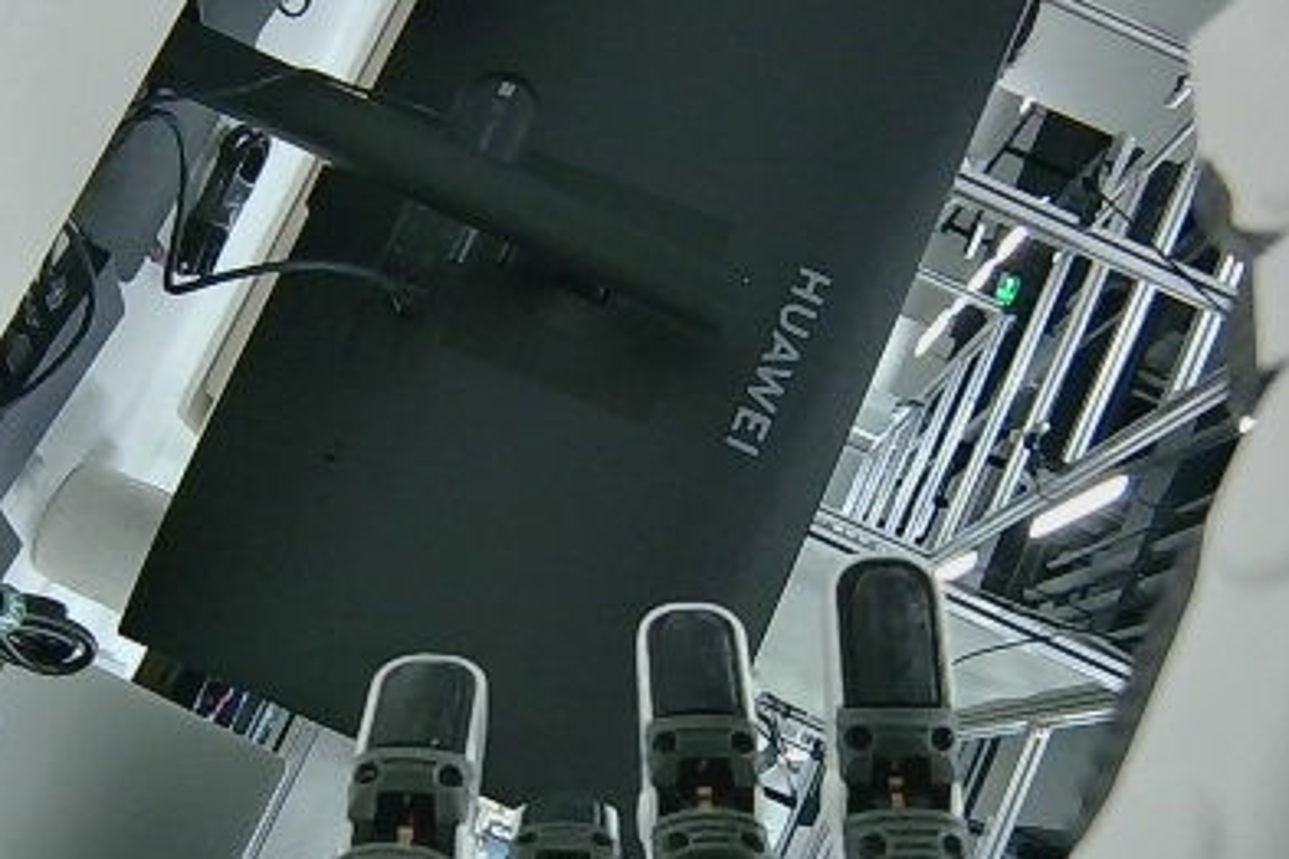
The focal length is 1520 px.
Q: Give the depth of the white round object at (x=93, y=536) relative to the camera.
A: 934 millimeters
